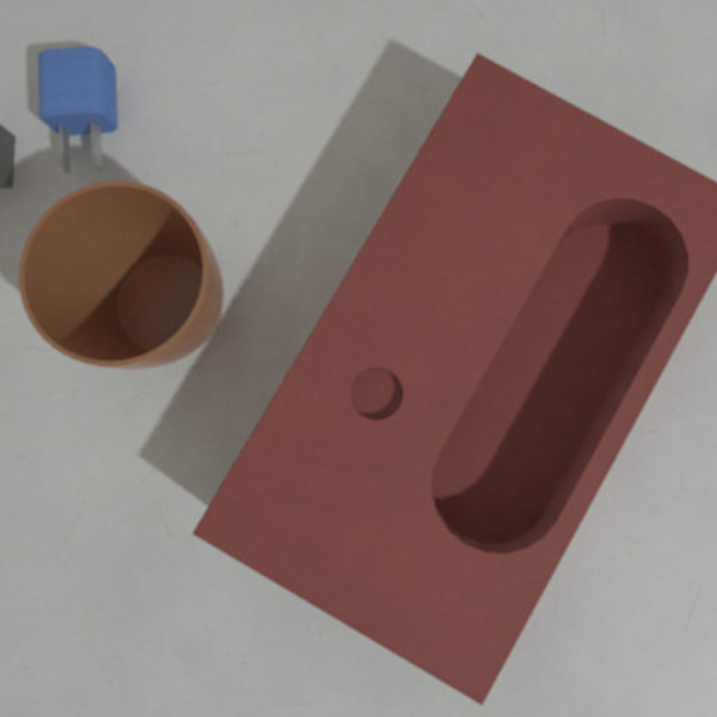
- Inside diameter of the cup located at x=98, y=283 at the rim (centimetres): 6.0
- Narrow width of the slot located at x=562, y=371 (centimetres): 4.5
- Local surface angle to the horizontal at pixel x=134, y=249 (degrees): 73
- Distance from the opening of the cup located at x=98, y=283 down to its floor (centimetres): 5.7
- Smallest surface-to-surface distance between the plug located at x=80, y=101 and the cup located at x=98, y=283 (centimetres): 3.3
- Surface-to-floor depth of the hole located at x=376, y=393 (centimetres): 0.5
